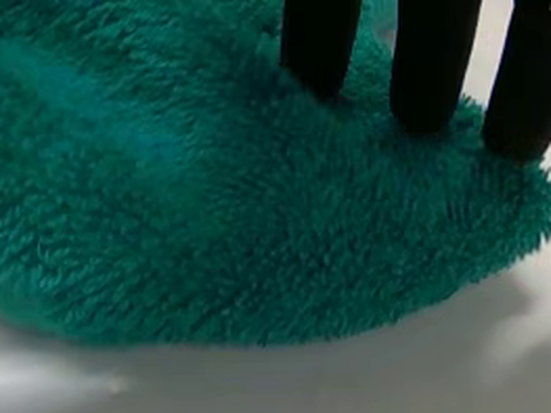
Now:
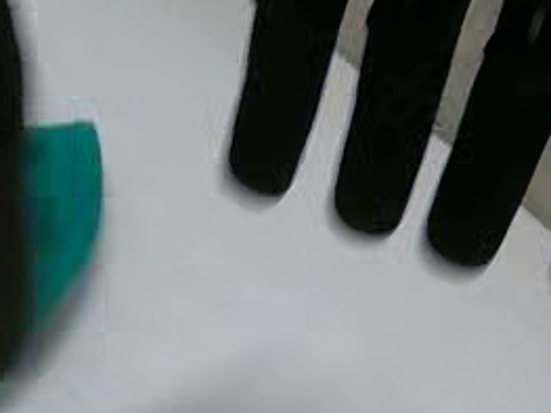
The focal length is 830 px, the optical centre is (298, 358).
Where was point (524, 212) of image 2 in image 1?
out of view
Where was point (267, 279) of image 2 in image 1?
out of view
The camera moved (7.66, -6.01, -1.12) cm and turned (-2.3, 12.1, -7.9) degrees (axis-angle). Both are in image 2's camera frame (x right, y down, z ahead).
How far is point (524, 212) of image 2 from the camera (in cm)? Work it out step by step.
In image 1: out of view, so can't triangulate
Depth by eye ≈ 64.2 cm
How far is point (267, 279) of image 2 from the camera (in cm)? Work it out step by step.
In image 1: out of view, so can't triangulate
Depth by eye ≈ 36.1 cm
